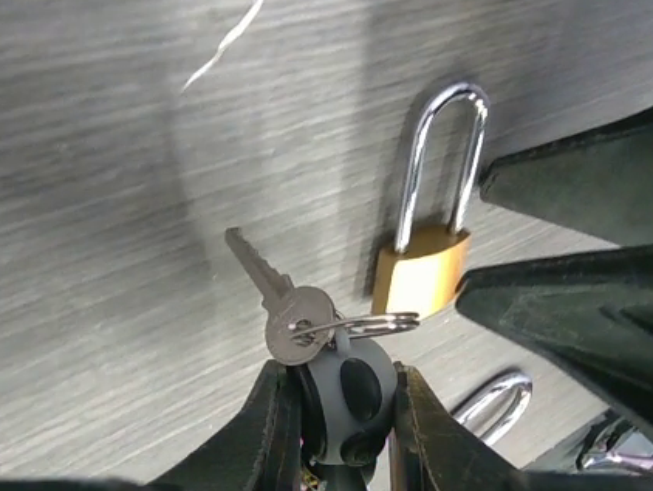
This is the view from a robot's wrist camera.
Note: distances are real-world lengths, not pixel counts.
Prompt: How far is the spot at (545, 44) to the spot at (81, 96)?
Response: 4.7 inches

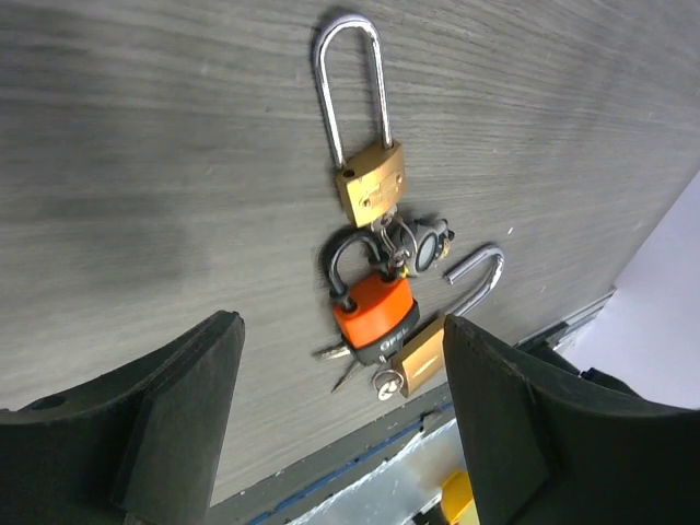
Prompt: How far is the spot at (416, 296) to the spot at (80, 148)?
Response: 8.4 inches

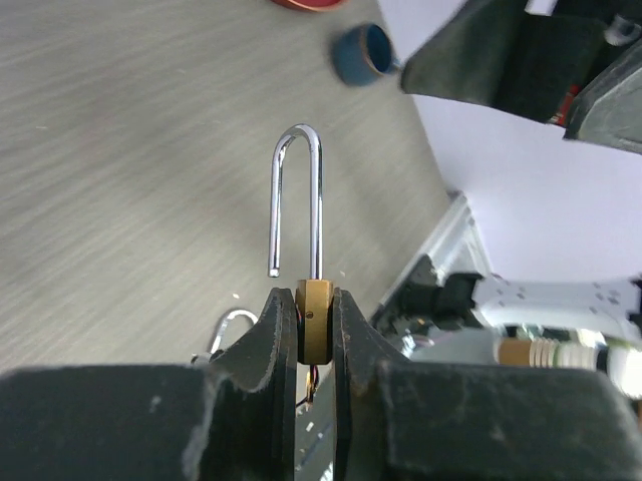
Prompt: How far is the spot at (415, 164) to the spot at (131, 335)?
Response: 22.3 inches

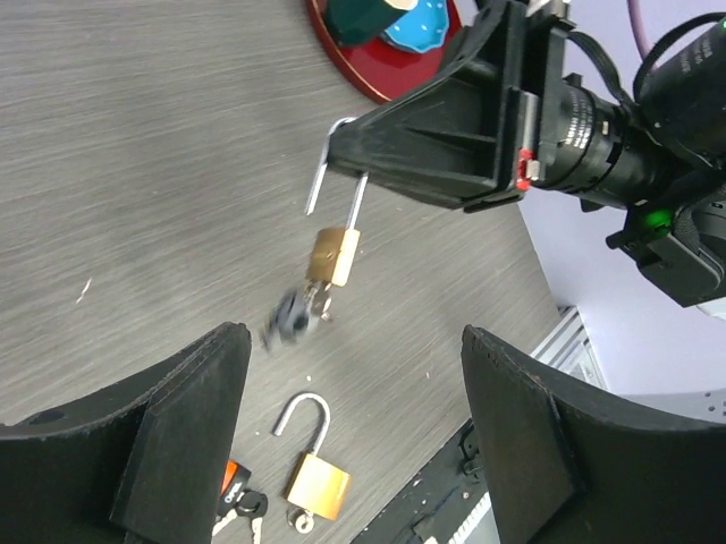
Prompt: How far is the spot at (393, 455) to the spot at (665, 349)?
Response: 22.1 inches

